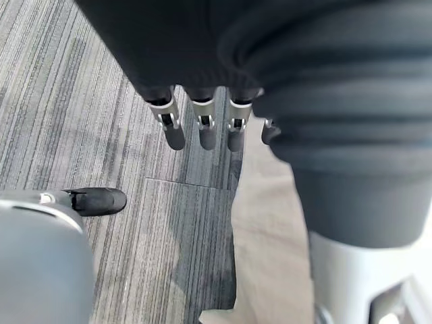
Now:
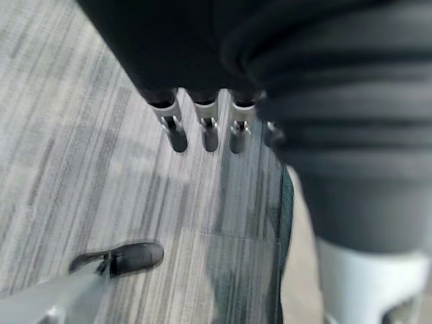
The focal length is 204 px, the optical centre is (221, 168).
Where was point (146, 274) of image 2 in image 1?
[110, 216]
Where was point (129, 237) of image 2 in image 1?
[90, 182]
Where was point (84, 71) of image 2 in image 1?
[36, 22]
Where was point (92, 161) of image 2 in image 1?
[48, 110]
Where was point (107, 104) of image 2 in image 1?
[61, 55]
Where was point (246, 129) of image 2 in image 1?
on the gripper
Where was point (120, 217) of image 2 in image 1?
[80, 165]
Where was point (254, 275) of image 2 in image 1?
[219, 219]
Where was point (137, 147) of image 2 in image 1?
[94, 98]
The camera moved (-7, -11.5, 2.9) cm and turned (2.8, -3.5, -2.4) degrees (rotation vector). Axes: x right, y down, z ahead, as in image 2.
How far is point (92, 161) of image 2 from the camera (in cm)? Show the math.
In image 1: (48, 110)
Lens distortion: small
Without the rotation = (48, 110) rotated by (-2.8, 3.5, 2.4) degrees = (73, 117)
Shift in y = 117 - 161 = -44 px
Pixels from centre = 117 - 168 = -51 px
Depth = (focal length * move down - pixels from centre * move ahead) / shift = (204 * (-11.5) - (-51) * 2.9) / (-44) = (-2346 - (-147.9)) / (-44) = -2198.1 / (-44) = 50.0 cm
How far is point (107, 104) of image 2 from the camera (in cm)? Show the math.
In image 1: (61, 55)
Lens distortion: small
Without the rotation = (61, 55) rotated by (-2.8, 3.5, 2.4) degrees = (88, 66)
Shift in y = 66 - 104 = -38 px
Pixels from centre = 66 - 168 = -102 px
Depth = (focal length * move down - pixels from centre * move ahead) / shift = (204 * (-11.5) - (-102) * 2.9) / (-38) = (-2346 - (-295.8)) / (-38) = -2050.2 / (-38) = 54.0 cm
